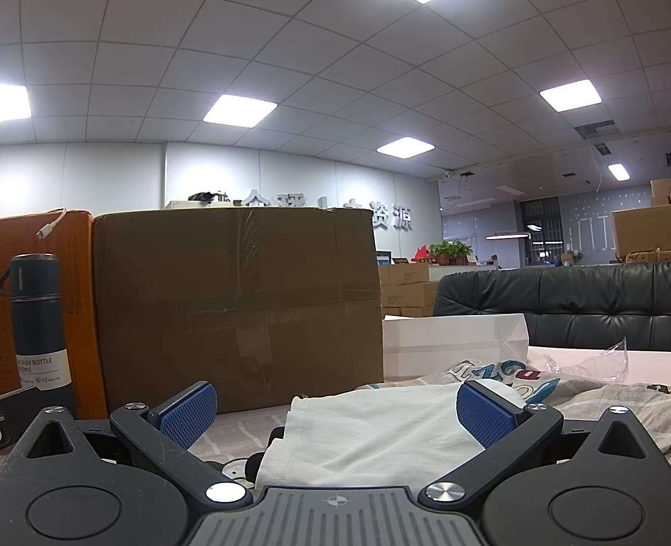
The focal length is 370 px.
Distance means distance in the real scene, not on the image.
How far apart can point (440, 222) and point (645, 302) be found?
4975 mm

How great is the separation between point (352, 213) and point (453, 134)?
169.47 inches

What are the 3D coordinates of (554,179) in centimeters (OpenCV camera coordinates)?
(349.8, -155.9, 515.8)

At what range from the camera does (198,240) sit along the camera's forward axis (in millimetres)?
478

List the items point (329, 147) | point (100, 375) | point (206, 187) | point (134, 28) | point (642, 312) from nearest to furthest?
point (100, 375), point (642, 312), point (134, 28), point (206, 187), point (329, 147)

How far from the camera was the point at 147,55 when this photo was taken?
221.0 centimetres

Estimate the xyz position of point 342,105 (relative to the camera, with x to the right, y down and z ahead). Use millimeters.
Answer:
(65, -1688, 3526)

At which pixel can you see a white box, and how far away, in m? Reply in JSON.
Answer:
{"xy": [452, 342], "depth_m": 0.628}

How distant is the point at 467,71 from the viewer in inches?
113.98

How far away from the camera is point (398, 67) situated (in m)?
2.874

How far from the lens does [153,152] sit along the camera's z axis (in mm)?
3610

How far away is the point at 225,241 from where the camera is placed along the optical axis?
0.494 metres

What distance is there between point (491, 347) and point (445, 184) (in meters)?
5.688

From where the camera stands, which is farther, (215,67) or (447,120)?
(447,120)

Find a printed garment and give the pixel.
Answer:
[497, 374]

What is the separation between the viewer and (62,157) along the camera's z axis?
118.43 inches

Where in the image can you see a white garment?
(377, 435)

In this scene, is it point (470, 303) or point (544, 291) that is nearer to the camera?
point (544, 291)

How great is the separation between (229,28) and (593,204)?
5947 millimetres

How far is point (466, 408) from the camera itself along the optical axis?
0.390 feet
